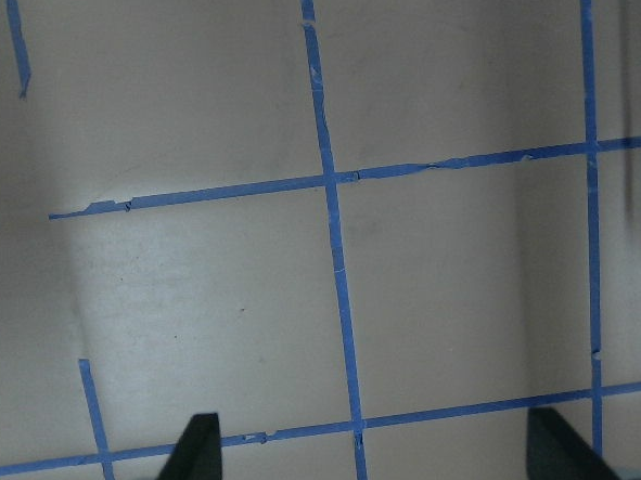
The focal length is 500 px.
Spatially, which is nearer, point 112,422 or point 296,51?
point 296,51

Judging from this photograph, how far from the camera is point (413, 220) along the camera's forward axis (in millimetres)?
456

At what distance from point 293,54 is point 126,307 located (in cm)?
27.1

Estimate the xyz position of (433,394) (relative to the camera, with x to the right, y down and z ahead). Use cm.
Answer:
(10.9, 15.0, 48.6)

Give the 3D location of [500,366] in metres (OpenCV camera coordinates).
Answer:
(0.173, 0.122, 0.482)

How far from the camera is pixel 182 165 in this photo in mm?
445

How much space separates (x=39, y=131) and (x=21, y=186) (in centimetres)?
5.2

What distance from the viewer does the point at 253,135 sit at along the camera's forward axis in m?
0.44

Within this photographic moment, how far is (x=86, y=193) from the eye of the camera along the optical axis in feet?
1.47

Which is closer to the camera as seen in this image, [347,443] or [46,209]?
[46,209]

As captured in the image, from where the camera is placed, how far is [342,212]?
0.45 metres

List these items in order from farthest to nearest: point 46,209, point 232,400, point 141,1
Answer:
point 232,400 → point 46,209 → point 141,1

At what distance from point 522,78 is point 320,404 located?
35.1 centimetres

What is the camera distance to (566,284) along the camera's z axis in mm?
469

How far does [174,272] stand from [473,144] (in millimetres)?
292

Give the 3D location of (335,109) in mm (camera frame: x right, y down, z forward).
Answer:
(13, -113, 438)

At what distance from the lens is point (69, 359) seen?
1.554 feet

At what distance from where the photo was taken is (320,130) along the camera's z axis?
44.1cm

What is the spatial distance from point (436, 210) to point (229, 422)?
0.28 meters

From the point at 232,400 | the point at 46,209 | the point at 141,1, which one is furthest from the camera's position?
the point at 232,400

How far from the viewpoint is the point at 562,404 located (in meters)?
0.49

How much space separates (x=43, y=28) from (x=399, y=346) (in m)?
0.42
